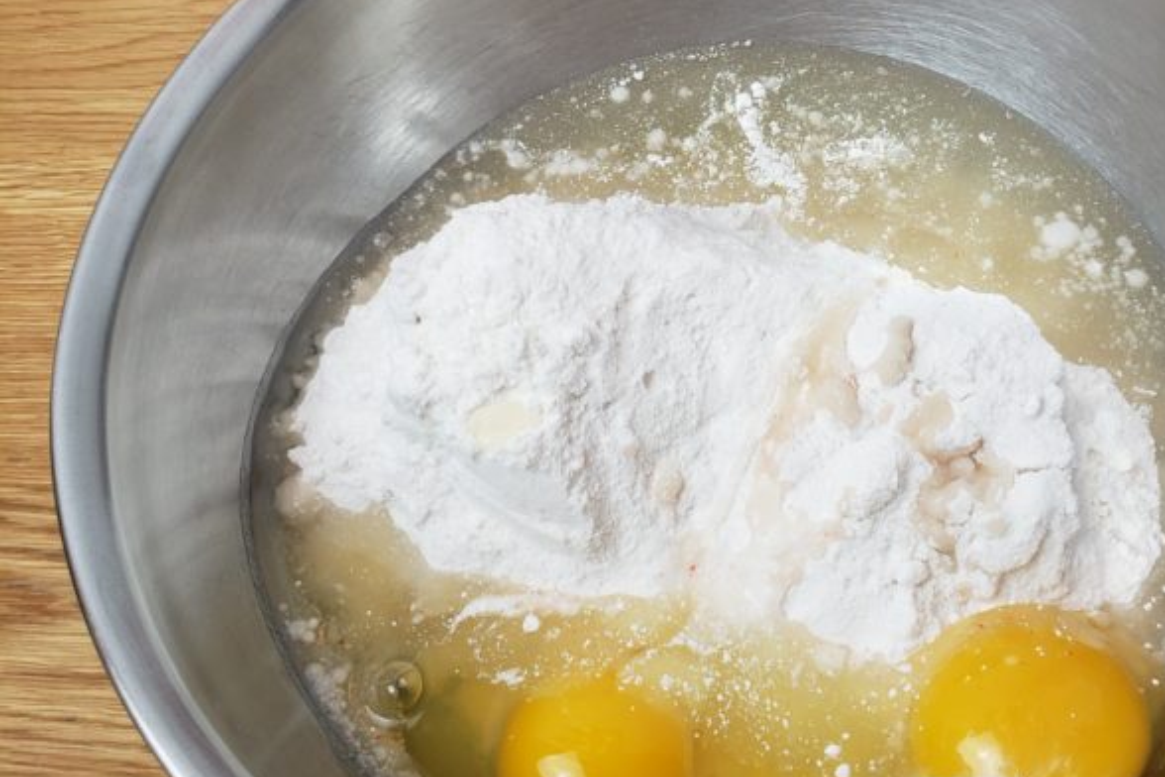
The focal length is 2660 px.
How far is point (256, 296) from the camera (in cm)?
48.8
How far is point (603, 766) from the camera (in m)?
0.435
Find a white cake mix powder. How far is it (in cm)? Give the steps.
Position in the image: (722, 425)
Endpoints: (319, 365), (1160, 504)
Size in the image = sqrt((1160 - 319)**2 + (504 - 365)**2) = 852 px
True size ~ 14.8 cm
Distance from the camera = focal length * true size / size in the image = 2660 * 14.8 / 852 = 46.2 cm
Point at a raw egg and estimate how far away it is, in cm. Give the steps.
Position in the image: (1029, 732)
Endpoints: (916, 768), (1144, 698)
Size in the image = sqrt((1144 - 916)**2 + (768 - 698)**2) = 239 px
True size ~ 3.9 cm
Distance from the camera = focal length * true size / size in the image = 2660 * 3.9 / 239 = 43.4 cm
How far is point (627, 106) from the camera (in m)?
0.527
